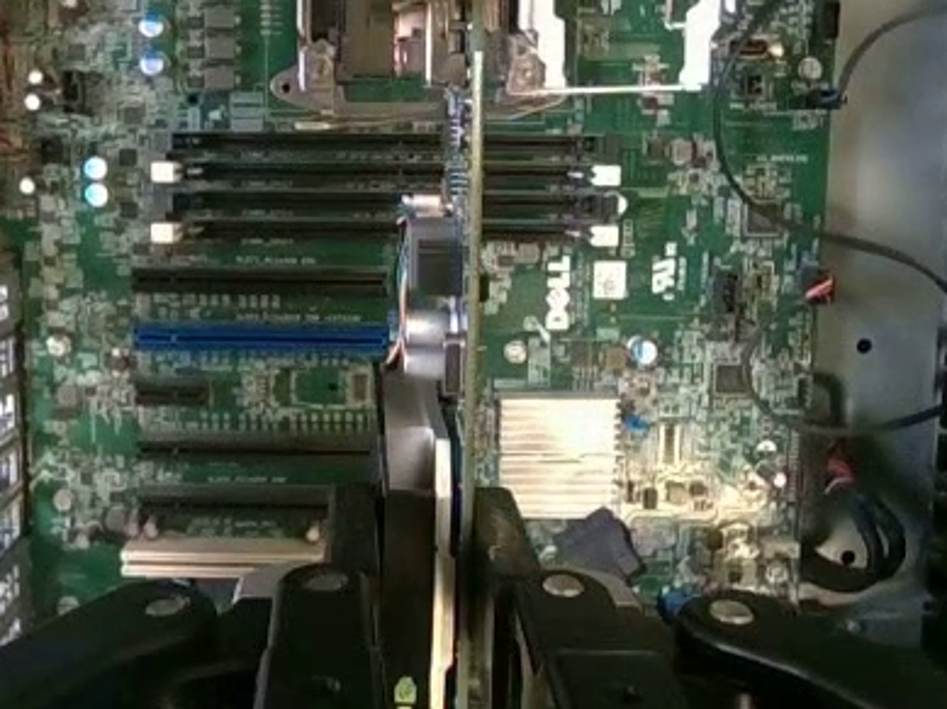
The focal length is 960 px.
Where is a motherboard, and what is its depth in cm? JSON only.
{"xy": [217, 174], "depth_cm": 33.1}
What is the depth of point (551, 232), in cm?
33.0
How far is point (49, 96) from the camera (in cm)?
33.2
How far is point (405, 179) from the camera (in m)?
0.331
